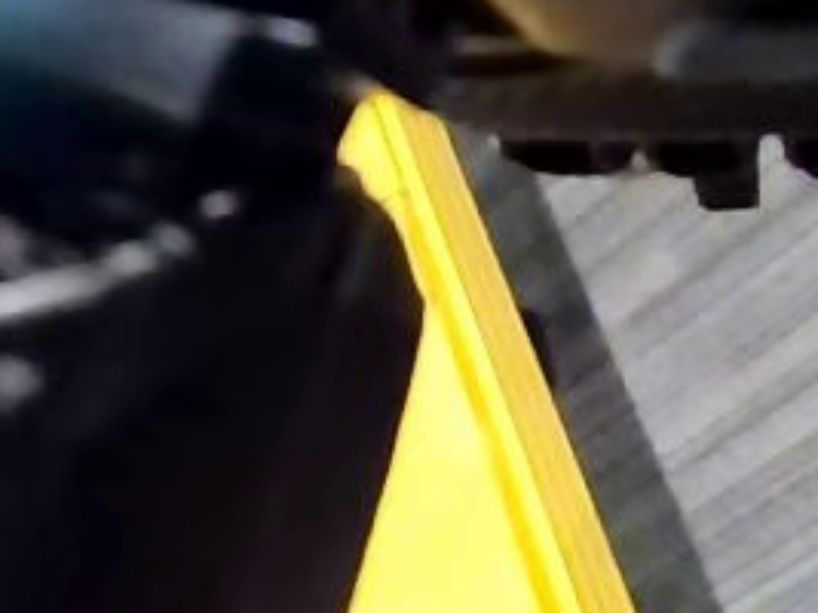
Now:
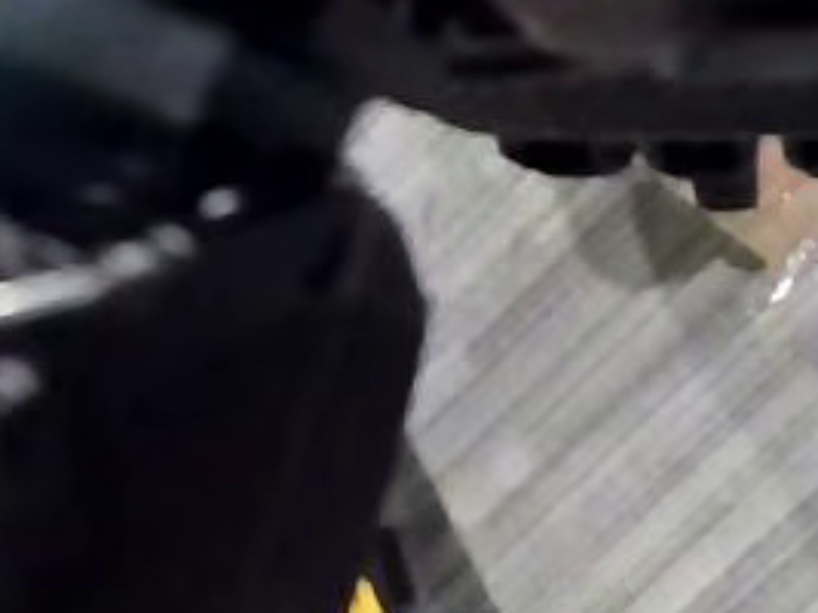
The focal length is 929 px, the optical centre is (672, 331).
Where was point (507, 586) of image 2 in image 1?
[645, 383]
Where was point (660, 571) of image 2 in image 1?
[801, 389]
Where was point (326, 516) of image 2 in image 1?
on the gripper
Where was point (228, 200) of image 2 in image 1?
on the gripper
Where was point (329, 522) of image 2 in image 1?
on the gripper
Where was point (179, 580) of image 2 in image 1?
on the gripper
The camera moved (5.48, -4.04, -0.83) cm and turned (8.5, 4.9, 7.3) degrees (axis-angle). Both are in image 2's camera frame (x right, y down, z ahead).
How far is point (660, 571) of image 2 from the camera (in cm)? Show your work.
In image 1: (801, 389)
Lens distortion: small
Corrected for the turn = (801, 389) rotated by (-8.5, -4.9, -7.3) degrees = (738, 516)
Disparity in x = 738 − 660 = 78 px
Pixels from centre = 738 − 672 = 66 px
Depth = (focal length × move right − pixels from centre × move ahead) ÷ disparity = (929 × 5.48 − 66 × (-0.83)) ÷ 78 = (5090.92 − (-54.78)) ÷ 78 = 5145.7 ÷ 78 = 66.0 cm
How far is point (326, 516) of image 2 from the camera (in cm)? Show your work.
In image 1: it moves with the camera, so can't triangulate
Depth ≈ 6.1 cm
